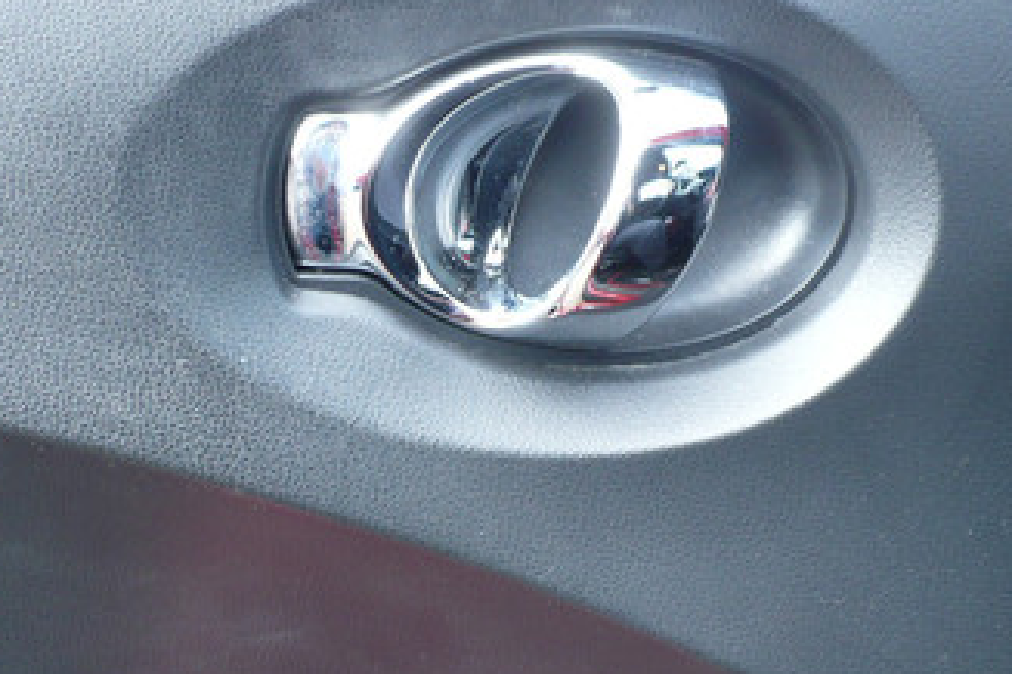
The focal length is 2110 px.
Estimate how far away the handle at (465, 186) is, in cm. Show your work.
Edges: (282, 192), (719, 192)
True size ≈ 11.9 cm
Size in the image = 719 − 282 = 437 px
Depth = focal length × true size ÷ size in the image = 2110 × 11.9 ÷ 437 = 57.5 cm
